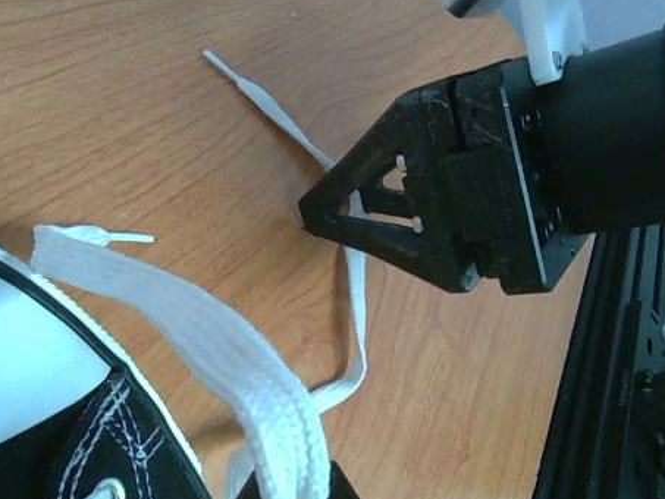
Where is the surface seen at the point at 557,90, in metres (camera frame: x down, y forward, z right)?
(-0.047, 0.178, 0.066)

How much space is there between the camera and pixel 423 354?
0.265m

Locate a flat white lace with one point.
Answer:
(184,323)

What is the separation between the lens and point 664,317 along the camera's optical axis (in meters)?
0.479

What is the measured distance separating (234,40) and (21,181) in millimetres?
130

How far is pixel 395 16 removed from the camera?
14.96 inches

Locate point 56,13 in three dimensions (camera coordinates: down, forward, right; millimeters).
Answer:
(-85, 205, -99)

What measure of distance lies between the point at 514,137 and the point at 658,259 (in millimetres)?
445

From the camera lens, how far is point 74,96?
196 mm

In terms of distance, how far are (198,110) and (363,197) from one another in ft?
0.266

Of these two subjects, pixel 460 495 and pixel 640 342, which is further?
pixel 640 342

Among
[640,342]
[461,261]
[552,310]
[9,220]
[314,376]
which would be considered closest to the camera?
[9,220]

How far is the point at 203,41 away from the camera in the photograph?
0.251 m

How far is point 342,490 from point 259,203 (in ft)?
0.558

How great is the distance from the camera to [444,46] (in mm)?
412

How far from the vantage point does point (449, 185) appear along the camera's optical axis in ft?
0.587

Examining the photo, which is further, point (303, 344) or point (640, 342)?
point (640, 342)

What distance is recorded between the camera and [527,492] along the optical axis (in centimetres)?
27.6
